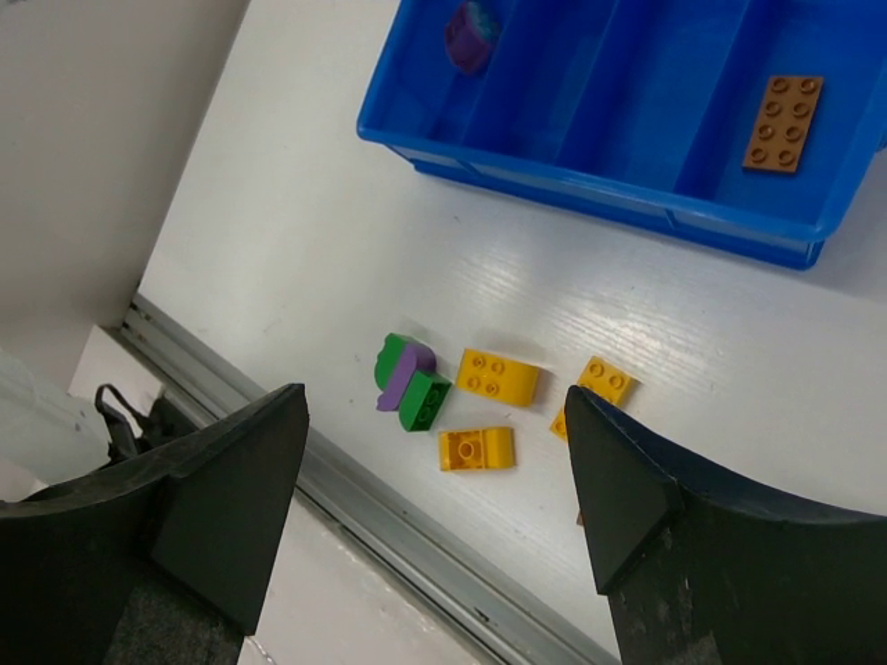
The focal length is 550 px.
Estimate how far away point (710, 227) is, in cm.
33.4
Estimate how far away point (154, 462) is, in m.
0.091
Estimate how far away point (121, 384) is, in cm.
70.0
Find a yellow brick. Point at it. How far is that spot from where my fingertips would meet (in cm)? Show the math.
Where the fingertips would meet: pixel (434, 398), depth ≈ 14.9 cm
Yellow brick: pixel (503, 380), depth ≈ 39.7 cm
Forward = object depth - fingertip depth = 39.7 - 14.9 = 24.8 cm
Right of the fingertips ≈ 4.1 cm
Down from the fingertips ≈ 1.8 cm
Distance = √(forward² + right² + down²) = √(24.8² + 4.1² + 1.8²) = 25.2 cm
